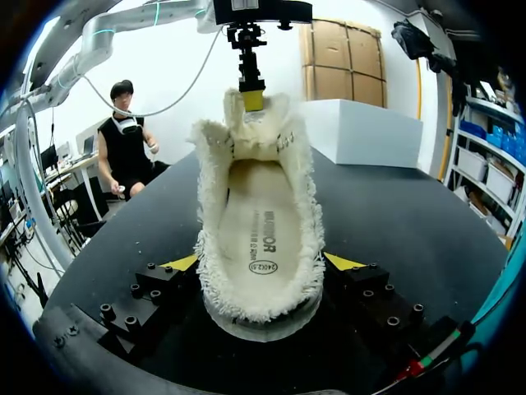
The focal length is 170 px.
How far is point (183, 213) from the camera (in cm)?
19.4
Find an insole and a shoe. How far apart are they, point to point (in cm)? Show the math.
Insole: at (260, 221), depth: about 13.6 cm
Shoe: at (260, 244), depth: about 11.7 cm
Gap across the image: about 1.3 cm
Depth gap = 13.6 - 11.7 = 1.9 cm
Straight-line distance = sqrt(gap across the image^2 + depth gap^2) = sqrt(1.3^2 + 1.9^2) = 2.3 cm
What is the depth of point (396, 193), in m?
0.227
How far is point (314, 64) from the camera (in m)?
1.070
